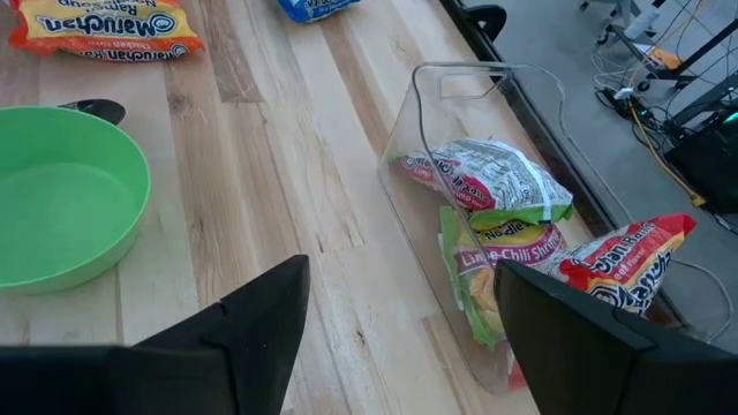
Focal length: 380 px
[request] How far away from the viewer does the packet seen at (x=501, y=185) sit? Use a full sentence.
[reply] Measured from the camera, the packet seen at (x=501, y=185) is 28.8 centimeters away.
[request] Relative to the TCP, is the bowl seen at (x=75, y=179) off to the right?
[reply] No
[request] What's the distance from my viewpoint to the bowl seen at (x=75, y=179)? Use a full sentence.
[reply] The bowl seen at (x=75, y=179) lies at roughly 26.1 centimeters from the camera.
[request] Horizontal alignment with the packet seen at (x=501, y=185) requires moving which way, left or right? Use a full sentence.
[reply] With the gripper as reference, the packet seen at (x=501, y=185) sits to the right.
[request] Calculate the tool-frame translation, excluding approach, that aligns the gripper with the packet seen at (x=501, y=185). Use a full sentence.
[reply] The alignment correction needed for the packet seen at (x=501, y=185) in the gripper's frame is 9.1 centimeters to the right and 2.7 centimeters down.
